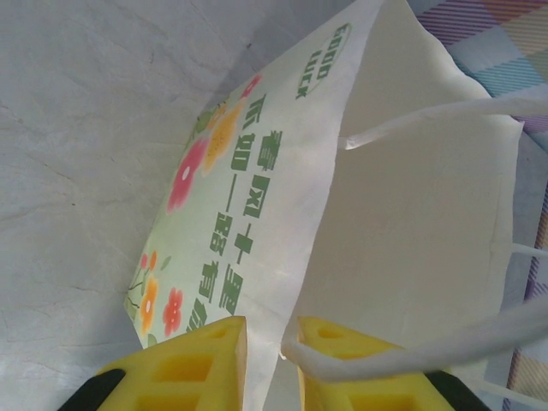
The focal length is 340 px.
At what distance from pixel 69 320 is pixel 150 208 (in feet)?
0.410

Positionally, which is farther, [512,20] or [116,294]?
[512,20]

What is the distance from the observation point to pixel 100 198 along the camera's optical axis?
315 millimetres

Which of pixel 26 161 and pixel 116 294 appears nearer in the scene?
pixel 26 161

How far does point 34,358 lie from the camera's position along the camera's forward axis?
0.962ft

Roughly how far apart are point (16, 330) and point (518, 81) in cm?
81.8

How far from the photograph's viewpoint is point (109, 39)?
31.4cm

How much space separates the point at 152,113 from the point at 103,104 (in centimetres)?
4.5

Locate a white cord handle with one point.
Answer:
(429, 114)

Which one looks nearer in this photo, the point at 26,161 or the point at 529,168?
the point at 26,161

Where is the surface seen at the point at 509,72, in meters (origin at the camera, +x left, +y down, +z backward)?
(-0.430, -0.240, -0.594)

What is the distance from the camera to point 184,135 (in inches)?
13.89

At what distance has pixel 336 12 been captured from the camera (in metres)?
0.451

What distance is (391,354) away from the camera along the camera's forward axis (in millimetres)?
67

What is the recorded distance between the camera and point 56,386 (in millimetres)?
302

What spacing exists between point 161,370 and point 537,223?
956 mm

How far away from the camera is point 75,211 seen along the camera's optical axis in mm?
305

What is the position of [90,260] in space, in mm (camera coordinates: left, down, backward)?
(167, 51, -312)
